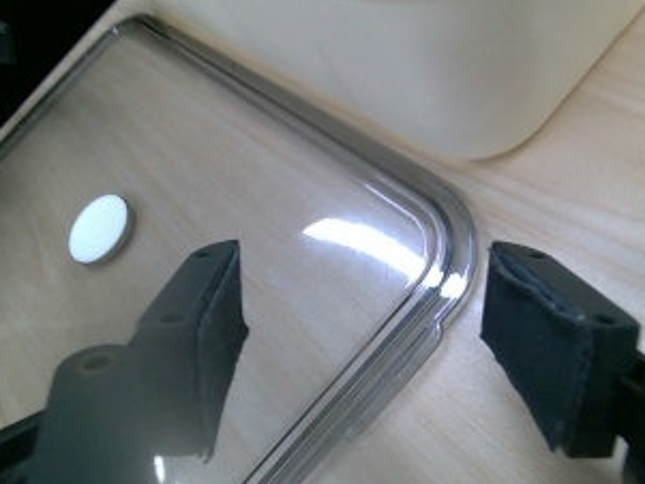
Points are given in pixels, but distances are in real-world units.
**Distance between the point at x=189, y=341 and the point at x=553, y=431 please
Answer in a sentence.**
The distance from the point at x=189, y=341 to the point at x=553, y=431 is 6.1cm.

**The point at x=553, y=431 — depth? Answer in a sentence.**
The range from the camera to the point at x=553, y=431 is 7.7cm.

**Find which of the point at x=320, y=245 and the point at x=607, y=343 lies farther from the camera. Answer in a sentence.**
Seen from the camera, of the point at x=320, y=245 and the point at x=607, y=343 the further one is the point at x=320, y=245.

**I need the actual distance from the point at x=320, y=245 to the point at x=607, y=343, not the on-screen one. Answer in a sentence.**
As the crow flies, the point at x=320, y=245 to the point at x=607, y=343 is 11.2cm.

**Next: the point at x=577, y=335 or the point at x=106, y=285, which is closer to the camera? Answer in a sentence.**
Of the point at x=577, y=335 and the point at x=106, y=285, nearest the camera position is the point at x=577, y=335.

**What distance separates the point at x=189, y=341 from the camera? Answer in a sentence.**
The distance between the lens and the point at x=189, y=341 is 6.8cm.

